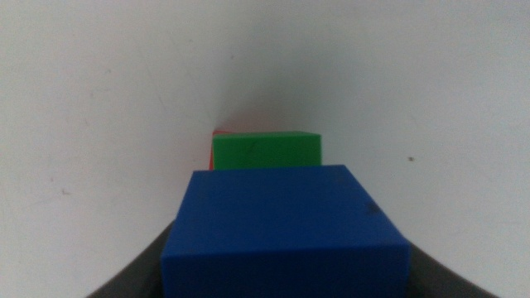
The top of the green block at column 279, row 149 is 0.097 m above the tabletop.
